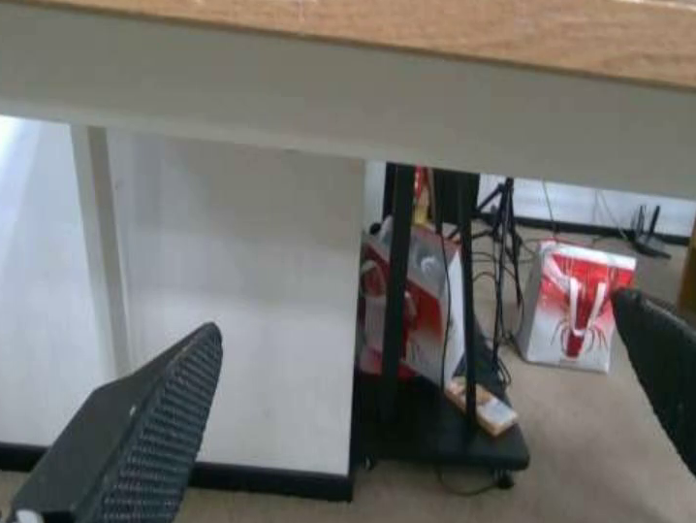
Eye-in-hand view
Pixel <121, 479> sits eight centimetres from the camera.
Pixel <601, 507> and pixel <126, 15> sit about one hundred twenty-one centimetres from each other.
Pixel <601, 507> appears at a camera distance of one hundred five centimetres.
